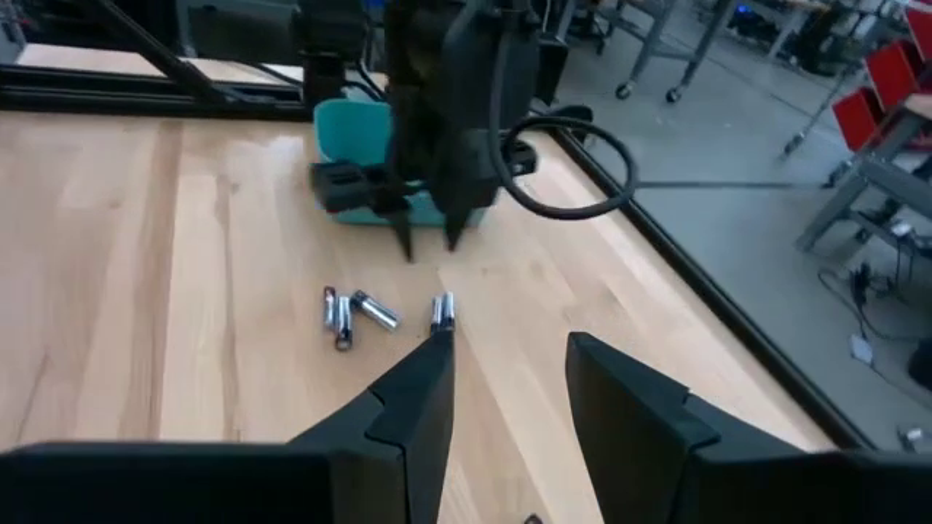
The remaining forward travel before the fingers are even with the silver battery seen at column 328, row 290 is twenty-nine centimetres.
Laterally, the silver battery seen at column 328, row 290 lies away from the gripper tips by fourteen centimetres left.
The small battery seen at column 367, row 304 is positioned to the gripper's left.
The along-axis distance from the fingertips to the small battery seen at column 367, row 304 works out to twenty-eight centimetres.
